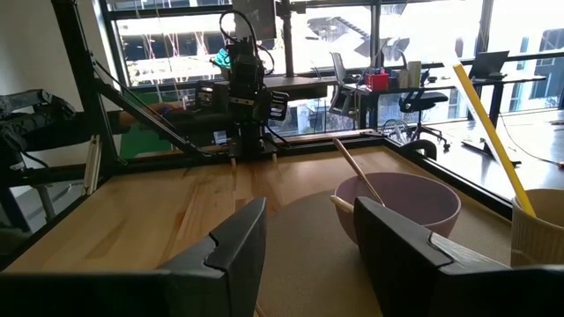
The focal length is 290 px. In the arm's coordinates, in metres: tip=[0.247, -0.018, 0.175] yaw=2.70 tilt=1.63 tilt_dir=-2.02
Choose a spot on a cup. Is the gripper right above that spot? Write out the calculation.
Cup: at (539, 231)
Where the gripper would land: below the picture
Error right in the picture ~ 0.196 m
Error up in the picture ~ 0.112 m
Picture right, in the arm's axes = (cos(yaw), sin(yaw)) = (cos(2.70), sin(2.70)) = (-0.904, 0.427)
Picture up, in the arm's axes = (-sin(yaw), cos(yaw)) = (-0.427, -0.904)
Move = error right * picture right + error up * picture up = 0.196 * (-0.904, 0.427) + 0.112 * (-0.427, -0.904) = (-0.225, -0.018) m
Goal = tip + move = (0.247, -0.018) + (-0.225, -0.018) = (0.022, -0.036) m
Length of the move = sqrt((-0.225)**2 + (-0.018)**2) = 0.226 m
Lined up (within 0.02 m)? 0.226 >= 0.02, so no
